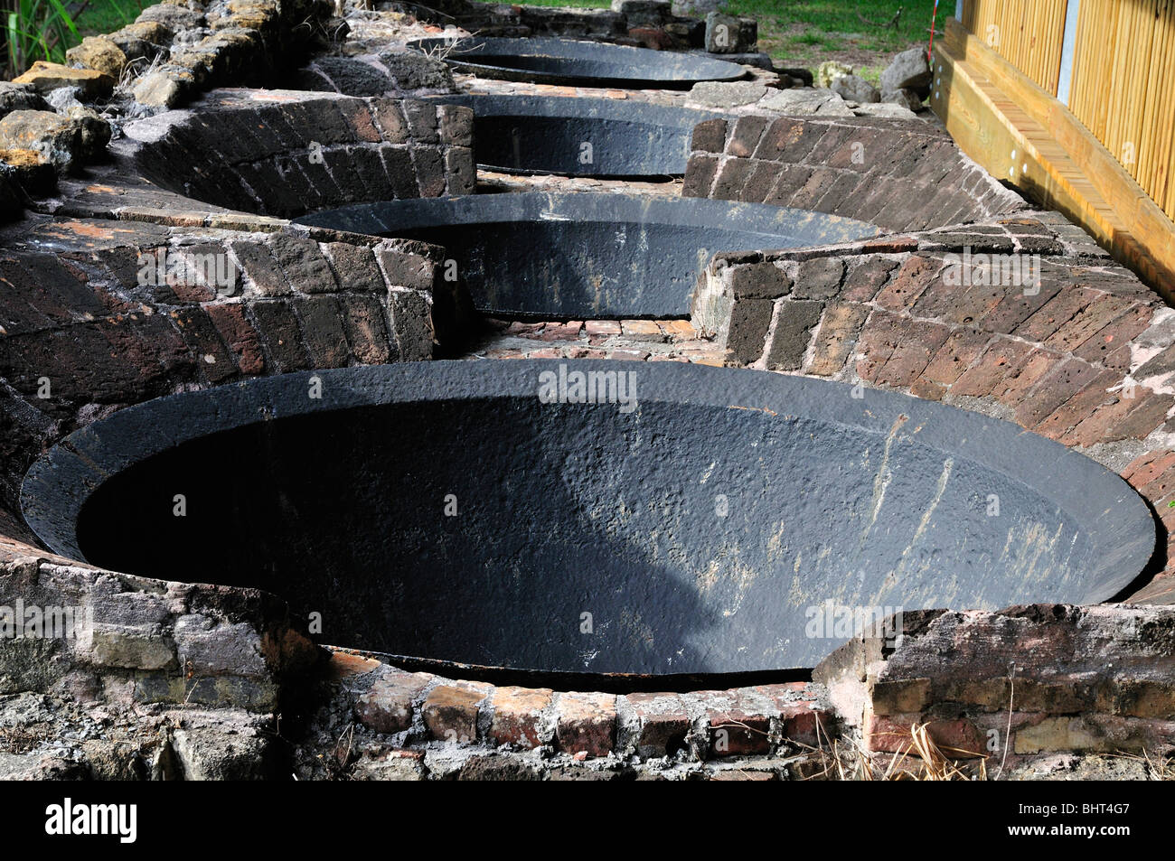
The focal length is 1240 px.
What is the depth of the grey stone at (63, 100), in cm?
517.6
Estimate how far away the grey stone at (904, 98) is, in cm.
1104.7
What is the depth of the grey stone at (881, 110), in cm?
666.0
